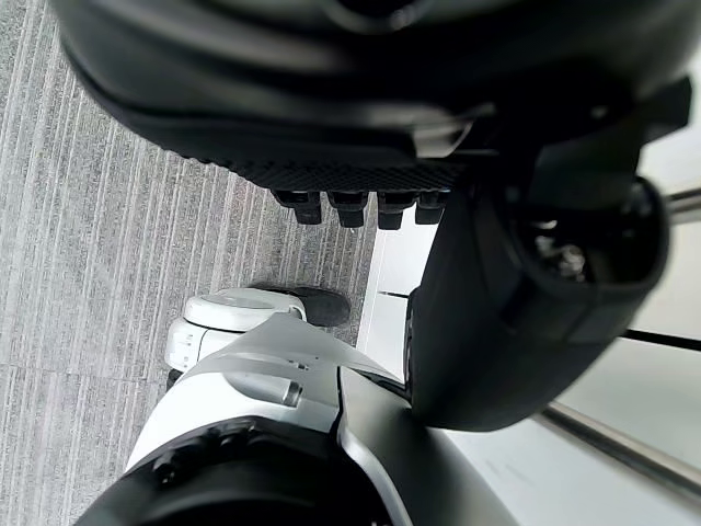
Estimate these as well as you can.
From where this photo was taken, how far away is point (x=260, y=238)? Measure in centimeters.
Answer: 59.8 centimetres
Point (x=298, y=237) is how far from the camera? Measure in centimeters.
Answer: 61.0 centimetres
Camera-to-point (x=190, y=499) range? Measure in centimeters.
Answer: 5.6 centimetres
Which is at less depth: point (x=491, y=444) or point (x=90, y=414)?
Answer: point (x=491, y=444)
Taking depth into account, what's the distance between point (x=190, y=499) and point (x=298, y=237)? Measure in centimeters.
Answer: 57.3 centimetres
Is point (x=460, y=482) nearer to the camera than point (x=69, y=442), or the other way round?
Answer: point (x=460, y=482)
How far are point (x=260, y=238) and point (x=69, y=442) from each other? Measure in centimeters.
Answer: 48.6 centimetres
